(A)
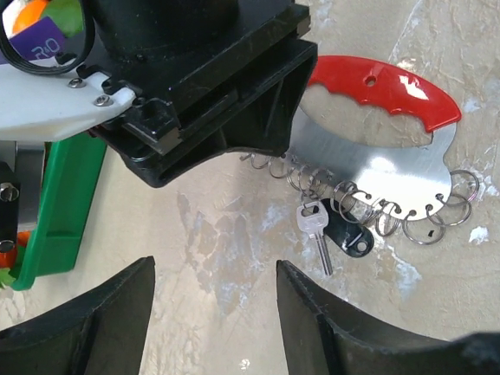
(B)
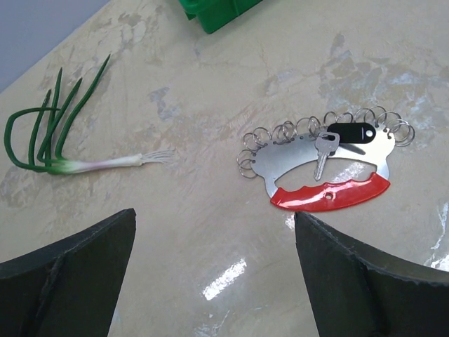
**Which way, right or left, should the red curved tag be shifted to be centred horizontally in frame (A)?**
Left

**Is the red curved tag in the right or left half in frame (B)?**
Right

